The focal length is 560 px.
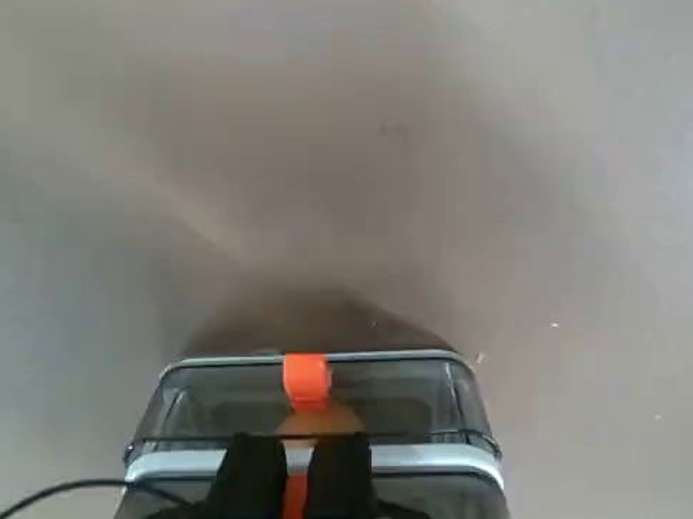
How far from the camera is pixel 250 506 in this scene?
10.9 centimetres

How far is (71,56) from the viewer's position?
0.556ft

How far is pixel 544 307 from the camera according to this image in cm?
21.4

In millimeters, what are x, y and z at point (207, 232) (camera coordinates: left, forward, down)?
(50, 200, -9)

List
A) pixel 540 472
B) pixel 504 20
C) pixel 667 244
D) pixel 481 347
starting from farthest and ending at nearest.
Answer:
pixel 540 472
pixel 481 347
pixel 667 244
pixel 504 20

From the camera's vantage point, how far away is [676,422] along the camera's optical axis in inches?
9.63

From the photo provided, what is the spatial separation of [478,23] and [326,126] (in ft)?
0.176

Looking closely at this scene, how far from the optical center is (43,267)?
0.208 meters

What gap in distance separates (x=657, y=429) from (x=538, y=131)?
157 millimetres

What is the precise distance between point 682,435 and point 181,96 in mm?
253

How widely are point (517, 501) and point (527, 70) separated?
0.686 ft

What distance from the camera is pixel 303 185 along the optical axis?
0.190 m

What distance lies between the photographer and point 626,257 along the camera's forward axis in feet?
0.664

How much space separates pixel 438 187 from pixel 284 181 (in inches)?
2.04

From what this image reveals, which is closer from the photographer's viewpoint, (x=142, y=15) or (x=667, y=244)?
(x=142, y=15)

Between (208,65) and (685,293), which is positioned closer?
(208,65)

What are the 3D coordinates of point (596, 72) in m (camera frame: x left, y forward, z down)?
(-0.075, 0.170, -0.056)

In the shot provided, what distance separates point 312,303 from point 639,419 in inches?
6.14

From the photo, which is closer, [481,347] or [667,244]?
[667,244]

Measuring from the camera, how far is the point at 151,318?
0.721ft

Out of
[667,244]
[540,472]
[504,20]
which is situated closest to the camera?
[504,20]

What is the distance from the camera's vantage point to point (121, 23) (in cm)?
16.5

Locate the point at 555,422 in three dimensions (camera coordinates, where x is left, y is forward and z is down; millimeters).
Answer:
(-93, 245, 73)
